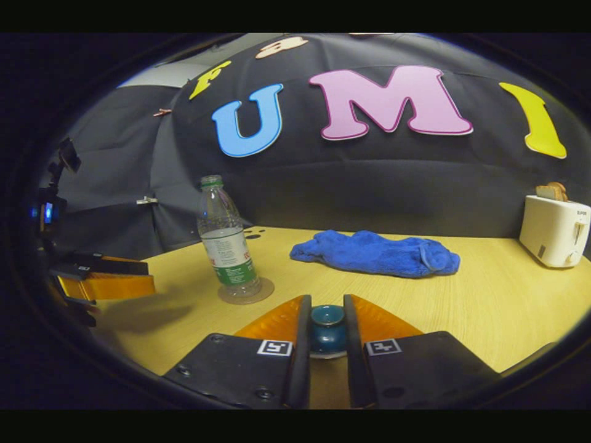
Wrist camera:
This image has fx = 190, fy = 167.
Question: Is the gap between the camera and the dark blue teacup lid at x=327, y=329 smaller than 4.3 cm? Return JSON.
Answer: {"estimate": false}

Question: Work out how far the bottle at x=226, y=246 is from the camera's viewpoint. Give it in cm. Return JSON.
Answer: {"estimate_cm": 23.3}

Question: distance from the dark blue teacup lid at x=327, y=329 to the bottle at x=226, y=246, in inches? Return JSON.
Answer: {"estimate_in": 7.0}

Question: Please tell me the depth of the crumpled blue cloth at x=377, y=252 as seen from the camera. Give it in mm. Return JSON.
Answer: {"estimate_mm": 335}

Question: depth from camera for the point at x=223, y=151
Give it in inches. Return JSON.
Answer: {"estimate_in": 24.7}

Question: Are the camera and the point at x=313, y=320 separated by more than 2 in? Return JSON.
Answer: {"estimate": true}

